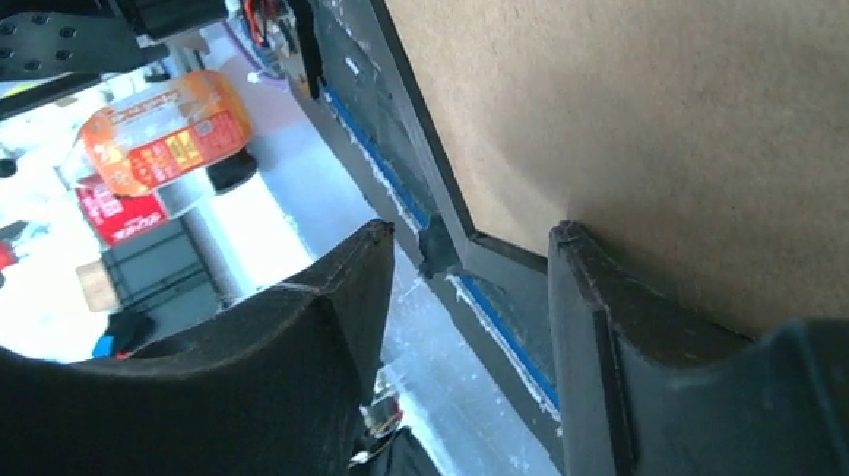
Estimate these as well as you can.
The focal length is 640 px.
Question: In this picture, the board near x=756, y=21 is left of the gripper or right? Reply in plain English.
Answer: Relative to the end effector, the board near x=756, y=21 falls on the right.

